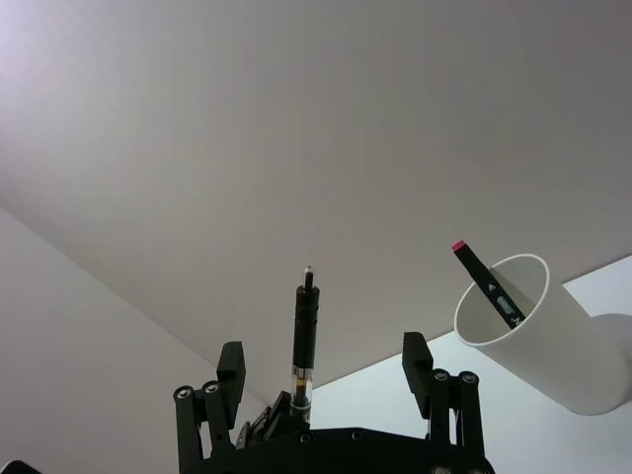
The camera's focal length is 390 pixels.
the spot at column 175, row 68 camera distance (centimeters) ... 43
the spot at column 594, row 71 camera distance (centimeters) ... 30
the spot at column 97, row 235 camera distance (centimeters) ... 72
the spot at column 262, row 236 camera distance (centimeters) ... 56
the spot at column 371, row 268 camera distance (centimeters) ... 52
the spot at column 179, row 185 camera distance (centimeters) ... 55
